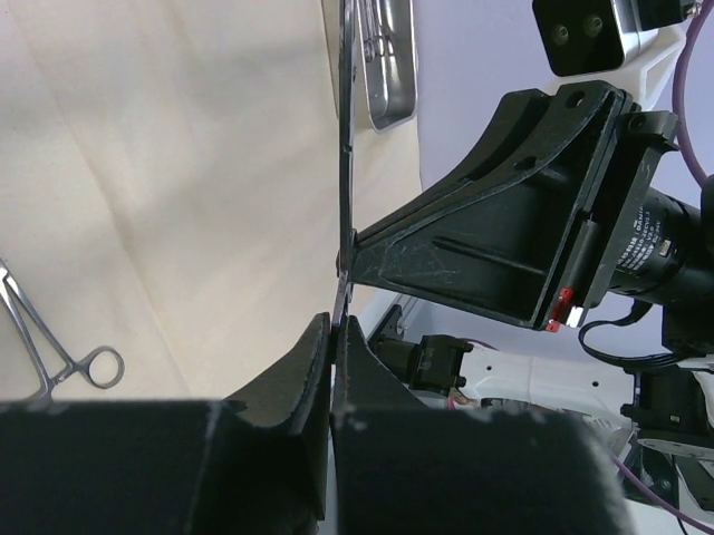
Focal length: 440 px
How much more distant from the viewpoint is the point at (478, 321) than the point at (466, 126)? No need to be exact. Answer in a sentence.
=> The point at (478, 321) is farther from the camera than the point at (466, 126) by 18 cm.
Can you tell how far the point at (169, 36) is from the camera? No need to be exact. Answer in a sentence.
=> The point at (169, 36) is at a depth of 30 cm.
Checking: how far is the point at (103, 370) from my camera right now? No need to be exact. Answer in a sentence.
=> The point at (103, 370) sits 28 cm from the camera.
What is the distance between the camera and the point at (158, 119)? No need to be exact. Answer in a sentence.
=> Relative to the camera, the point at (158, 119) sits at a depth of 30 cm.
Give the depth of the point at (70, 118) relative to the camera. No need to be exact. Answer in a sentence.
=> The range from the camera to the point at (70, 118) is 25 cm.
Can you tell how far the point at (200, 173) is from the camera? No need to be exact. Answer in a sentence.
=> The camera sees the point at (200, 173) at a depth of 33 cm.
